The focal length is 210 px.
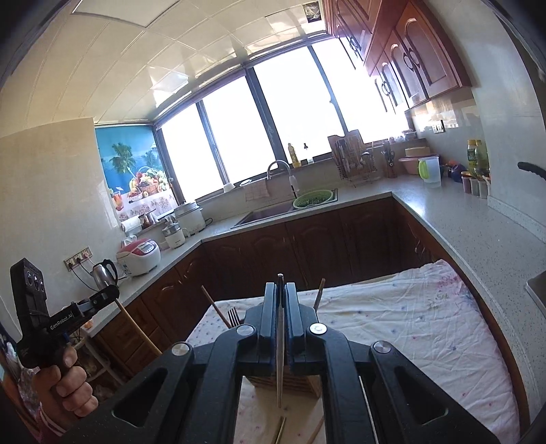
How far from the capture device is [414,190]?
3.208 feet

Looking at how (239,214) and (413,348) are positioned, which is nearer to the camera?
(413,348)

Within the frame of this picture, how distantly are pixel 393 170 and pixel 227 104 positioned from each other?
1.753m

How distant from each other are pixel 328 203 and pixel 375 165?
543 millimetres

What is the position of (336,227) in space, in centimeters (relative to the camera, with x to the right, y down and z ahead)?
(37.2, -4.5, 129.9)

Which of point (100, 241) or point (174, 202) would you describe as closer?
point (100, 241)

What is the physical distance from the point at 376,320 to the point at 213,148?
2211mm

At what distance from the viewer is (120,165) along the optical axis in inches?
62.96

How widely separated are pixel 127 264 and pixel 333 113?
2080 mm

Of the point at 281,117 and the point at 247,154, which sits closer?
the point at 281,117

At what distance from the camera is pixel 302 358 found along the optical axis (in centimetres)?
6.9

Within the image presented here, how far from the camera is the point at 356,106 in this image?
1.568 metres

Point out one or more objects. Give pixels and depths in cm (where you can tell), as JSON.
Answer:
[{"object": "wooden utensil holder", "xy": [293, 383], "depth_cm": 28.3}, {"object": "metal chopstick", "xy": [280, 362]}, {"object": "worktop", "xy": [427, 328], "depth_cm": 32.0}]

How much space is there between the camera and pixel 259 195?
6.324 feet

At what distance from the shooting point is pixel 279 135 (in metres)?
1.868

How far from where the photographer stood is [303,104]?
169.9 cm

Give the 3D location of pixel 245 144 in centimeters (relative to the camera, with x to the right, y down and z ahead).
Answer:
(-32.9, -92.1, 200.5)

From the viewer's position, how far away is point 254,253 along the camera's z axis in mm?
1533
